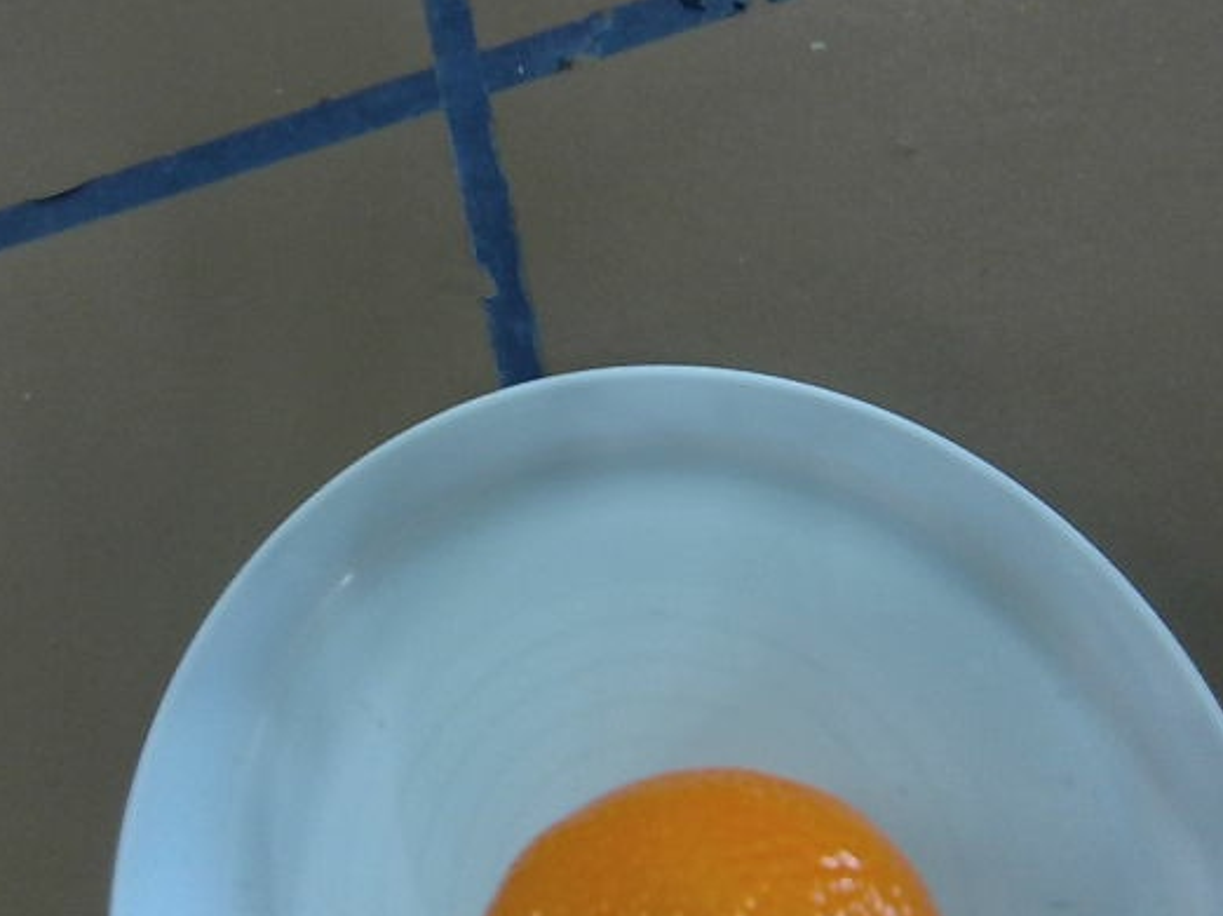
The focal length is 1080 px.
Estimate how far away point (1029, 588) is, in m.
0.18
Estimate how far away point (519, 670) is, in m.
0.20
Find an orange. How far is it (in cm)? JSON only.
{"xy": [707, 867], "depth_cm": 16.2}
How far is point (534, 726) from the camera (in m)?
0.20
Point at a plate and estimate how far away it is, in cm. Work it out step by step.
Location: (602, 578)
Edge pixels: (179, 669), (1193, 669)
Apparent size = 1193 − 179 = 1014 px
Physical size ≈ 16.9 cm
Depth = focal length × physical size / apparent size = 1080 × 16.9 / 1014 = 18.0 cm
